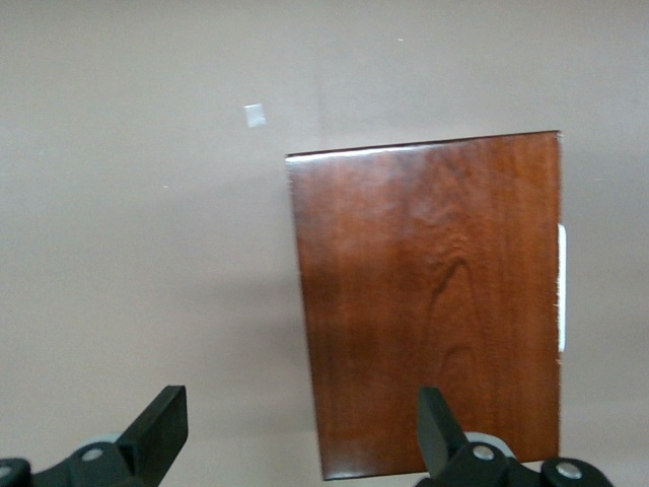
### At which pixel can you see the box, and how far away, in inches?
(436, 294), 15.2 in

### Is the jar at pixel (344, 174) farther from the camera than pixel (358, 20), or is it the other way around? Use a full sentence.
There isn't a jar in this view.

### I'm trying to figure out how much farther back pixel (128, 328) is than pixel (348, 332). Any idea? Use a full sentence.
The depth gap between pixel (348, 332) and the farther pixel (128, 328) is 8.4 in.

### What is the distance between the camera and pixel (189, 261)? Use a full sentence.
The camera is separated from pixel (189, 261) by 23.2 in.

